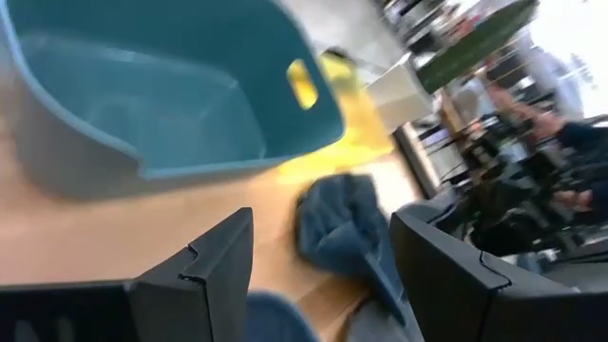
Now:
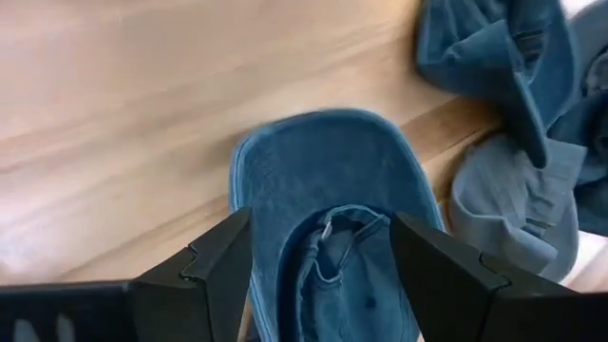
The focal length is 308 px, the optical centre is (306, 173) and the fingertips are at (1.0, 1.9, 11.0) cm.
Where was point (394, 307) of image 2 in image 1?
out of view
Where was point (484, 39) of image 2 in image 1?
[341, 234]
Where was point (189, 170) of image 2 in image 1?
out of view
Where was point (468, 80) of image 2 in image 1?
[338, 261]
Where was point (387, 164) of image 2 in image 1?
[290, 335]
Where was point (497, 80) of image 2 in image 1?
[356, 261]
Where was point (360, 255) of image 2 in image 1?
out of view
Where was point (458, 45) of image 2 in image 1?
[326, 238]
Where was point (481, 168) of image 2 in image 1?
[363, 332]
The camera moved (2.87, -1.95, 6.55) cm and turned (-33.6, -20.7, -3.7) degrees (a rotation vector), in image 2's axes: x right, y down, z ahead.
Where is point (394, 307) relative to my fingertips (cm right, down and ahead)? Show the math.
Same point in image 1: out of view, so can't triangulate
Depth ≈ 24.6 cm
Right of the camera = (x − centre x) × depth / focal length = (394 − 306) × 24.6 / 308 = 7.0 cm
Down from the camera = (y − centre y) × depth / focal length = (307 − 173) × 24.6 / 308 = 10.7 cm
From the fingertips = (right, down, depth) − fingertips = (7.0, 10.7, 24.6) − (1.0, 1.9, 11.0) = (6.0, 8.8, 13.6) cm
Between the fingers? no
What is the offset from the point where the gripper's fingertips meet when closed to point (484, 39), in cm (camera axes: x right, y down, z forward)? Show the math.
Same point in image 1: (341, 234)
Lens distortion: small
With the camera's turn undone = (341, 234) rotated by (33.6, 20.7, 3.7) degrees = (476, 47)
Shift in x = 476 − 484 = -8 px, too small to triangulate
Depth ≈ 25.7 cm
Right of the camera ≈ 15.0 cm
Down from the camera ≈ -11.4 cm
From the fingertips = (right, down, depth) − fingertips = (15.0, -11.4, 25.7) − (1.0, 1.9, 11.0) = (14.0, -13.3, 14.7) cm
Between the fingers? no
